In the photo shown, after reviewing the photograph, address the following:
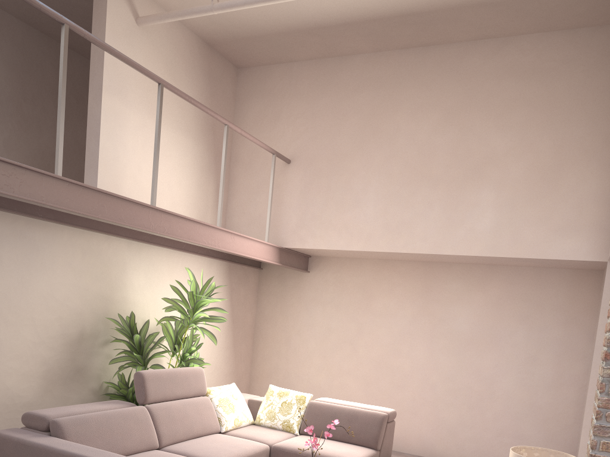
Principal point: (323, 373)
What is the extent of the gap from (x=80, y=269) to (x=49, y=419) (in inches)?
65.1

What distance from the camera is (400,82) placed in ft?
18.0

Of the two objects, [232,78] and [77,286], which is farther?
[232,78]

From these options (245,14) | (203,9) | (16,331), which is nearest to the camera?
(16,331)

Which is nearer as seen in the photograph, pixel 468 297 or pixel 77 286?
pixel 77 286

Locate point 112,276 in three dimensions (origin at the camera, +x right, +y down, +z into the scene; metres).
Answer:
(-1.91, -0.87, 4.90)

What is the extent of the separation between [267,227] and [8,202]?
8.43 ft

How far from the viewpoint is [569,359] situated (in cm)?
558

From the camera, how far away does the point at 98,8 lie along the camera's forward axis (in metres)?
4.62

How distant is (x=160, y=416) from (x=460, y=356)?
340 centimetres

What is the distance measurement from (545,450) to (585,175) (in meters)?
2.87

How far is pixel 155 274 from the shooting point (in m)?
5.39

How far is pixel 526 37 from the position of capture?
16.3 feet

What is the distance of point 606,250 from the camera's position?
4.78 metres

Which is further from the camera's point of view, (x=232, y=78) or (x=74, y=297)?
(x=232, y=78)

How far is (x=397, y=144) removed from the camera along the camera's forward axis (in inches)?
218

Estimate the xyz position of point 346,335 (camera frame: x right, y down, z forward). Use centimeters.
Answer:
(28, -45, 662)

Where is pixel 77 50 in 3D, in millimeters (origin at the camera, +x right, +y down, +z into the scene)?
(-2834, -3717, 6231)

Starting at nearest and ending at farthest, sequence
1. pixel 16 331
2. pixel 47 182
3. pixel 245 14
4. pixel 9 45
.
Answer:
pixel 47 182, pixel 16 331, pixel 245 14, pixel 9 45

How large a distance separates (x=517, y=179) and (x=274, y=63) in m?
3.05

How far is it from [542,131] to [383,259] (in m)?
2.12

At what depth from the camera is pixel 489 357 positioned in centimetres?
591

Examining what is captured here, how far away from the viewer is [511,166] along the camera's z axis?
16.7ft
